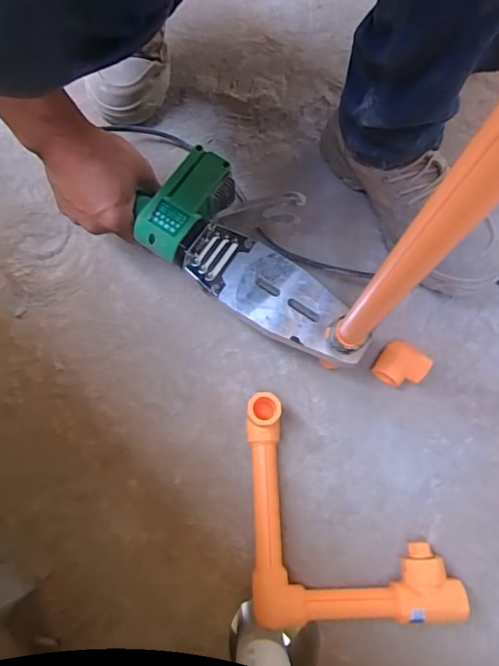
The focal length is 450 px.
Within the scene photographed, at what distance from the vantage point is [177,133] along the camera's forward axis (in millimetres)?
587

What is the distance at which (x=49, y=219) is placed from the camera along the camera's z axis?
1.810 feet

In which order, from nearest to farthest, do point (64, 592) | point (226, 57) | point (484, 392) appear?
point (64, 592) → point (484, 392) → point (226, 57)

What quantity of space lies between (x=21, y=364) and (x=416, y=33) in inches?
18.94

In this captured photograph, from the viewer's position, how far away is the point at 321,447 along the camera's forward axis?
1.630 feet

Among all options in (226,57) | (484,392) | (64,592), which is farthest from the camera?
(226,57)

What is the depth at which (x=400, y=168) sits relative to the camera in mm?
466

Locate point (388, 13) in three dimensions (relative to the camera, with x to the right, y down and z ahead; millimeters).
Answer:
(95, -218, 305)

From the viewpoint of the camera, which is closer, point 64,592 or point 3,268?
point 64,592

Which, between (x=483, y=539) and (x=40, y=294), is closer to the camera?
(x=483, y=539)

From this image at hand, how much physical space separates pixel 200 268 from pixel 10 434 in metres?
0.265

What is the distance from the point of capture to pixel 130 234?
1.507ft

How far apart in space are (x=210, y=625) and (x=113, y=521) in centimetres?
14.0

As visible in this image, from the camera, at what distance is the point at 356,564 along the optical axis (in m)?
0.447

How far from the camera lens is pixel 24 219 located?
1.803 ft

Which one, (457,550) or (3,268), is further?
(3,268)

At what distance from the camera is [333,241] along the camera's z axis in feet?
1.828

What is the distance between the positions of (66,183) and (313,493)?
0.400m

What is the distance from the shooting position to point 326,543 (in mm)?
458

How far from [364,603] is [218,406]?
238mm

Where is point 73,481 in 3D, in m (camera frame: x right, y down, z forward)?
(-0.185, 0.157, 0.471)

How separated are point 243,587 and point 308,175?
48.2cm

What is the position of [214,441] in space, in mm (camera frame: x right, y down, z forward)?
(-38, 119, 491)
